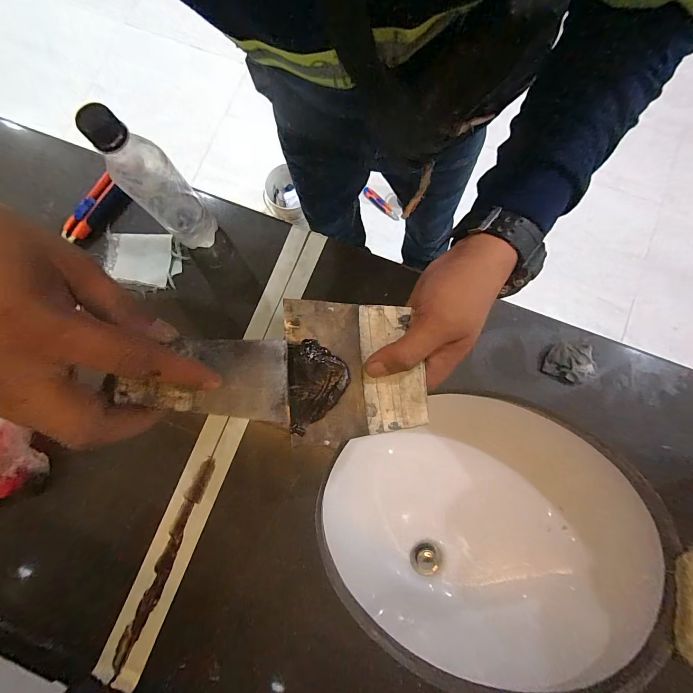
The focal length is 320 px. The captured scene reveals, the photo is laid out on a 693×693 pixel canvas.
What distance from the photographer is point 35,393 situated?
0.143m

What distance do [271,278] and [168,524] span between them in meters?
0.332

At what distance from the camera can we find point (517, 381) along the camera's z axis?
423 millimetres

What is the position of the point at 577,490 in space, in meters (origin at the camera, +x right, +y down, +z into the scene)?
(0.353, 0.221, 0.492)

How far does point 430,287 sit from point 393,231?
1223 millimetres

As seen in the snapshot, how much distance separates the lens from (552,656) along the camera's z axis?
44.2 centimetres

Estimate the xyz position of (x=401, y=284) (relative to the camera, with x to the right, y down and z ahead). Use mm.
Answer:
(109, -123, 640)

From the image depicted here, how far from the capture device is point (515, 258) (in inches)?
8.98

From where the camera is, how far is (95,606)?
375 millimetres

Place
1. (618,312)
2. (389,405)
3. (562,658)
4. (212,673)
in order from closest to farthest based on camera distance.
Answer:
(389,405), (212,673), (562,658), (618,312)

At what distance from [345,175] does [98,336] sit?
591 mm

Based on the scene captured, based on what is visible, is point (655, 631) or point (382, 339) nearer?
point (382, 339)

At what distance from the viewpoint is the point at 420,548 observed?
0.565 meters

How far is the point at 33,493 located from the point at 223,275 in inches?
13.70

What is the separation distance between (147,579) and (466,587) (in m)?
0.470

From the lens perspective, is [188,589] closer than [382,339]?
No

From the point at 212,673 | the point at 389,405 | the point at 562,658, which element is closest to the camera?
the point at 389,405

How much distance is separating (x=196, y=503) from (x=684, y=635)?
578 millimetres

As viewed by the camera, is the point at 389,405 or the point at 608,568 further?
the point at 608,568

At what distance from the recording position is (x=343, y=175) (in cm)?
63.0

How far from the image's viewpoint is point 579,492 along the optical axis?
49.0cm

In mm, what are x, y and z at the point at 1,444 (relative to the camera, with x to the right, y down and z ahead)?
(-366, 104, 342)

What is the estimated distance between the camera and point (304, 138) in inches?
21.42
